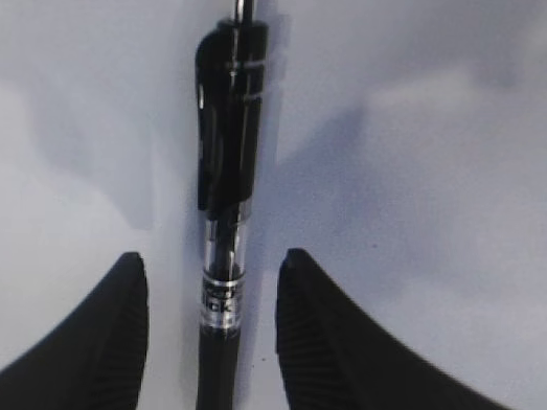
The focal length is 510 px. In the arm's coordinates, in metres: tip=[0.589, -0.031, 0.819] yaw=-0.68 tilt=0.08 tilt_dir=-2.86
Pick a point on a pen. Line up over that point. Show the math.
Pen: at (228, 167)
Going straight down, the gripper lands at: (211, 235)
Error right in the picture ~ 0.004 m
Error up in the picture ~ 0.019 m
Picture right, in the arm's axes = (cos(yaw), sin(yaw)) = (cos(-0.68), sin(-0.68)) = (0.778, -0.629)
Picture up, in the arm's axes = (-sin(yaw), cos(yaw)) = (0.629, 0.778)
Move = error right * picture right + error up * picture up = 0.004 * (0.778, -0.629) + 0.019 * (0.629, 0.778) = (0.015, 0.012) m
Target = tip + move = (0.589, -0.031) + (0.015, 0.012) = (0.604, -0.019) m
Distance to move = sqrt(0.015**2 + 0.012**2) = 0.019 m
Lined up already (within 0.02 m)? 0.019 < 0.02, so yes
